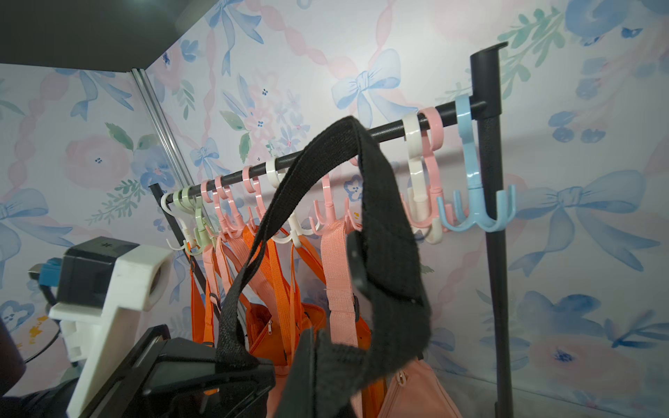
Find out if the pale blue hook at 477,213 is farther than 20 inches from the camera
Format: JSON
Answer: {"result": false}
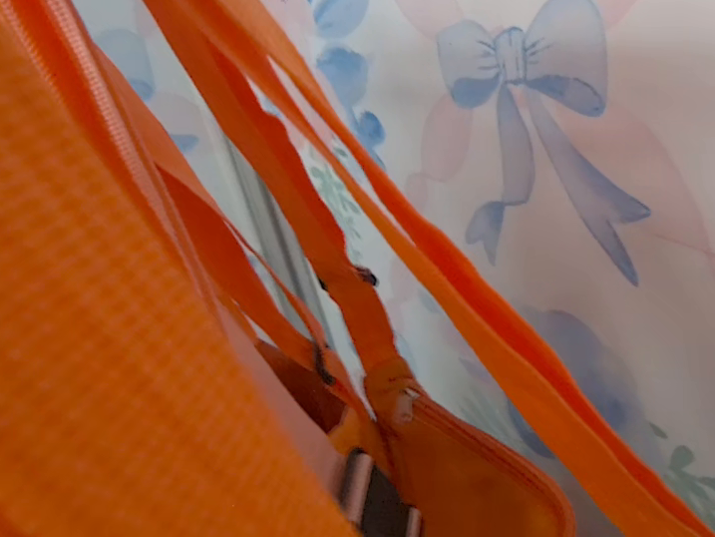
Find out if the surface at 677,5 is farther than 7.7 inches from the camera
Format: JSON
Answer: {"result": true}
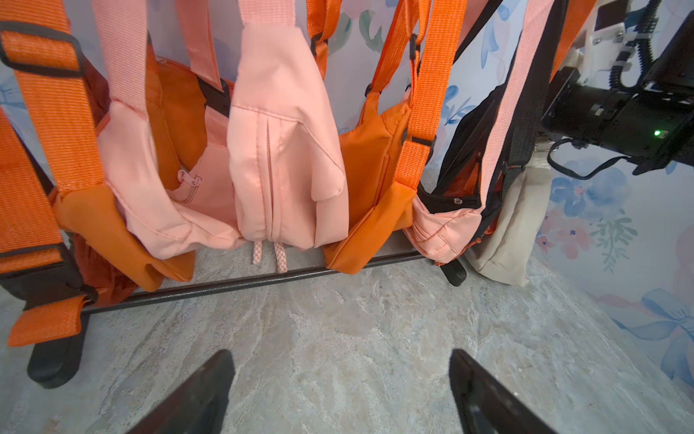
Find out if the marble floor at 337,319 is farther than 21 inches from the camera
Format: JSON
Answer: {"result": false}
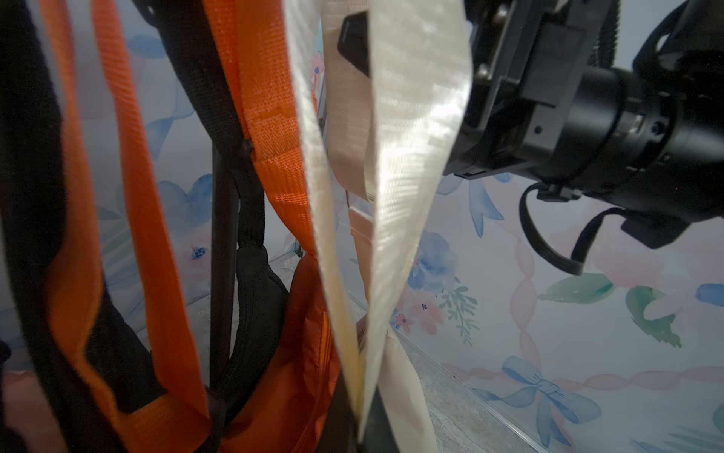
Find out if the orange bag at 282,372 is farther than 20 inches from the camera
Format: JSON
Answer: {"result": false}
